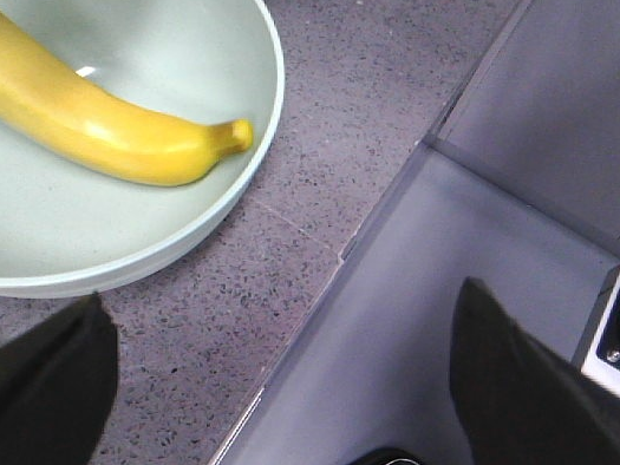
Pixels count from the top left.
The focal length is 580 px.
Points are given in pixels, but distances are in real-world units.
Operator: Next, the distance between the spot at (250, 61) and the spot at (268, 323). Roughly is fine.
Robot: roughly 132 mm
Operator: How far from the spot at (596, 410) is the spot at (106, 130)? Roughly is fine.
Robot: roughly 256 mm
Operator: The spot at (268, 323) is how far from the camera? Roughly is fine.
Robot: roughly 301 mm
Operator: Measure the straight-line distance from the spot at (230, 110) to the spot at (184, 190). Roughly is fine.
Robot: roughly 49 mm
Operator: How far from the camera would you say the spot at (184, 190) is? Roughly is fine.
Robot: roughly 309 mm
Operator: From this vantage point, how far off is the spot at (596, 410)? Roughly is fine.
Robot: roughly 77 mm
